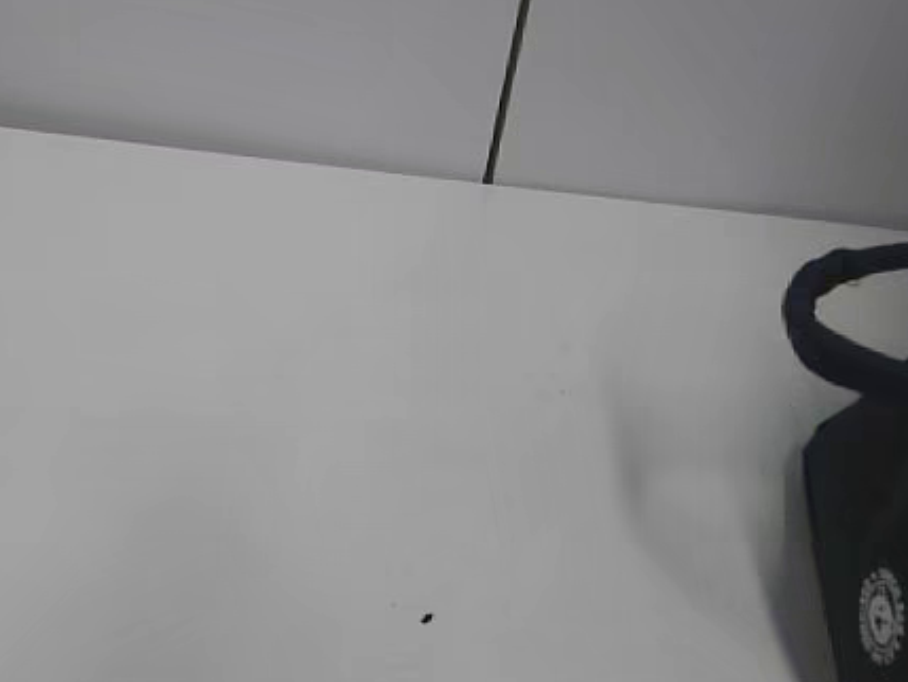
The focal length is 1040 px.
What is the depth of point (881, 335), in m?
0.601
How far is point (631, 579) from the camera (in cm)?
44.7
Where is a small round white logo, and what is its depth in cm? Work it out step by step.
Location: (881, 596)
Edges: (883, 568), (883, 666)
Size in the image = 666 − 568 = 98 px
Physical size ≈ 3.5 cm
Depth = focal length × physical size ÷ size in the image = 1040 × 3.5 ÷ 98 = 37.1 cm
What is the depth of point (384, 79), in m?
0.649
